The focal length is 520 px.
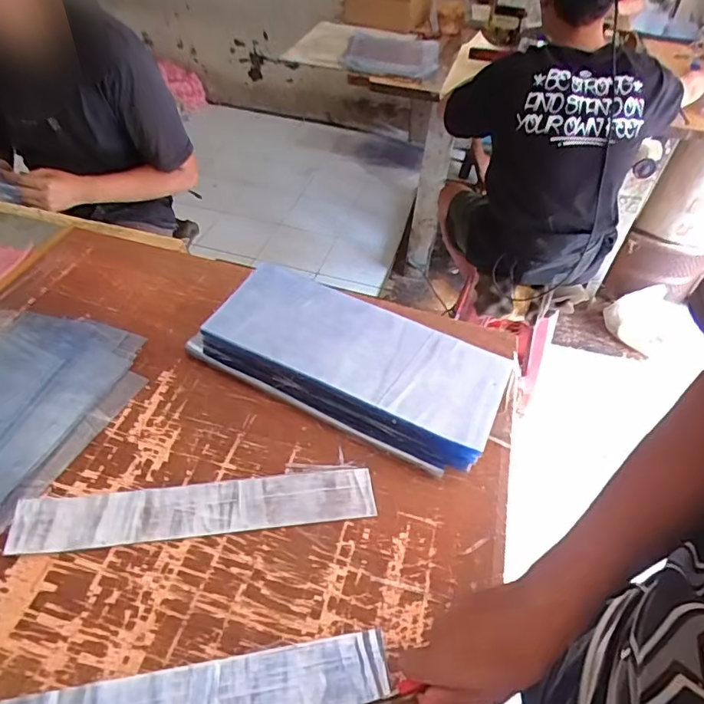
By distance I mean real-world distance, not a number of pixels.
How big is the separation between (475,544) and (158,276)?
0.620m

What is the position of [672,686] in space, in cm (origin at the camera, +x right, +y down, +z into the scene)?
(16.8, 17.5, 27.3)

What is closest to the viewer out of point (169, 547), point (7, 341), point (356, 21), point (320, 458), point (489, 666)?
point (489, 666)

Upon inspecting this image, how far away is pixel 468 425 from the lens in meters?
0.607

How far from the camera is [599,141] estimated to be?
3.736ft

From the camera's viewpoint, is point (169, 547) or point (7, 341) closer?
point (169, 547)

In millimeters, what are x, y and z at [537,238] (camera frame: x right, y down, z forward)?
(460, -283, 1295)

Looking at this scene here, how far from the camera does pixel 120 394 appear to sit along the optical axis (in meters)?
0.671

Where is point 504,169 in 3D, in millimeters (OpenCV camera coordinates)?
(363, -434, 1241)

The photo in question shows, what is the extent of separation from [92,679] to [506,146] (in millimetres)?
1210

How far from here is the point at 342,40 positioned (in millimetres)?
1791

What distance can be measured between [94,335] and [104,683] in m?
0.448

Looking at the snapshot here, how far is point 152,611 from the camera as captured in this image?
0.498m

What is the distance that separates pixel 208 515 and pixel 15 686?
21.0 centimetres

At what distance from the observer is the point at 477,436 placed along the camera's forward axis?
598mm

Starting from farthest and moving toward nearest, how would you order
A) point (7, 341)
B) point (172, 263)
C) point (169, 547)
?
point (172, 263) > point (7, 341) > point (169, 547)

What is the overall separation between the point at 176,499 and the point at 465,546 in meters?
0.323

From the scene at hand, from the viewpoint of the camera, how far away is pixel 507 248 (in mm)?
1334

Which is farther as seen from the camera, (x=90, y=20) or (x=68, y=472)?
(x=90, y=20)

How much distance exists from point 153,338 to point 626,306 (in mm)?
2028

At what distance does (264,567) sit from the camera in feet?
1.766

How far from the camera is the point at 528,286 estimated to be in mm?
1371

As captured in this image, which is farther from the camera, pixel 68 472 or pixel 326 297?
pixel 326 297
